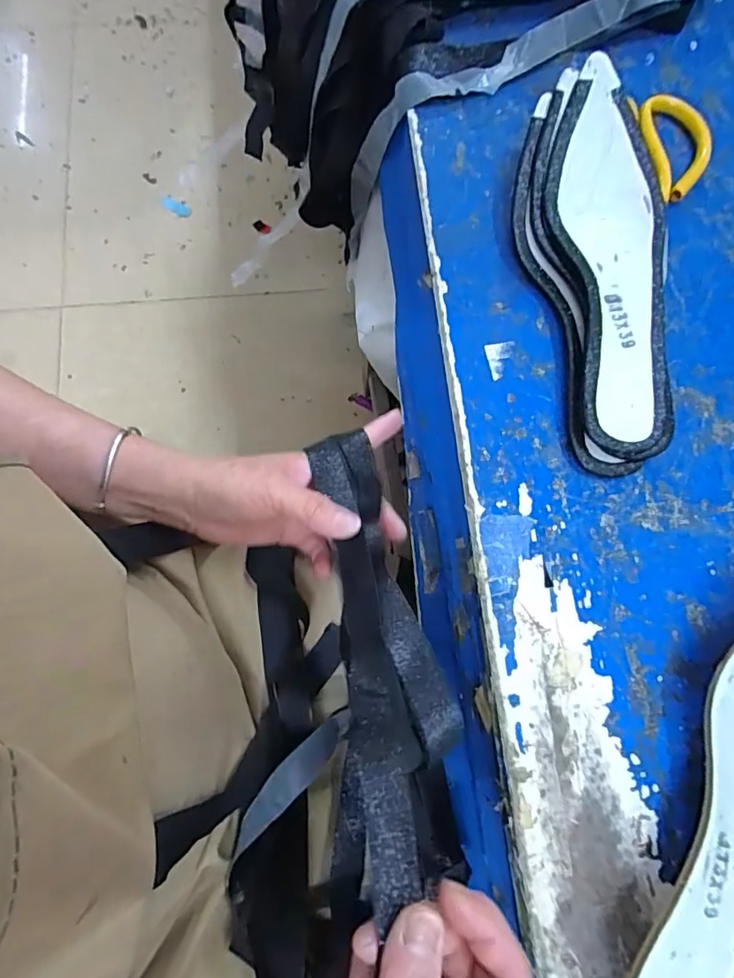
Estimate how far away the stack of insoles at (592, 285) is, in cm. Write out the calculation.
Opposite edges: (555, 85), (658, 454)
Actual size: about 24.8 cm
Apparent size = sqrt((658 - 555)^2 + (454 - 85)^2) = 383 px
Focal length: about 520 px
Depth = focal length * actual size / apparent size = 520 * 24.8 / 383 = 33.7 cm
